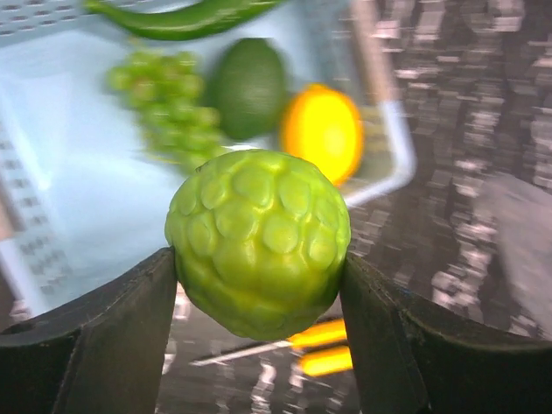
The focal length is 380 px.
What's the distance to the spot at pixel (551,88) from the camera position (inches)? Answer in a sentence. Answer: From where the picture was taken, the spot at pixel (551,88) is about 18.1 inches away.
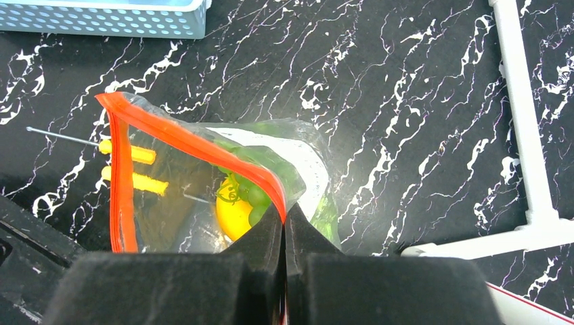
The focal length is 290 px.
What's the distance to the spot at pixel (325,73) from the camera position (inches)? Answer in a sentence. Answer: From where the picture was taken, the spot at pixel (325,73) is about 15.8 inches away.
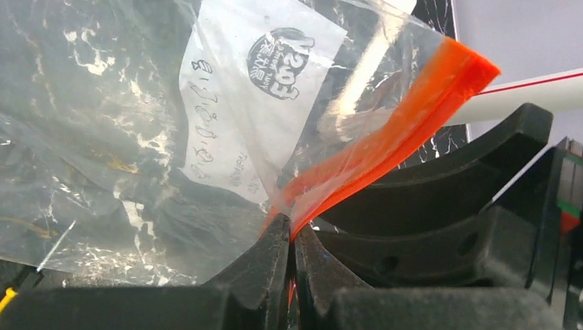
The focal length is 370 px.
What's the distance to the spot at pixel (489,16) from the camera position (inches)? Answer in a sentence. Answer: From where the picture was taken, the spot at pixel (489,16) is about 23.7 inches away.
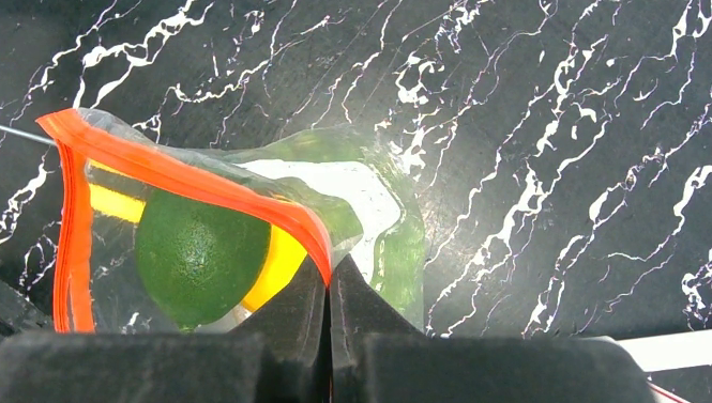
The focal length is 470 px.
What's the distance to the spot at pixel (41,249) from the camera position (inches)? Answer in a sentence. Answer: From where the picture was taken, the spot at pixel (41,249) is about 13.8 inches away.
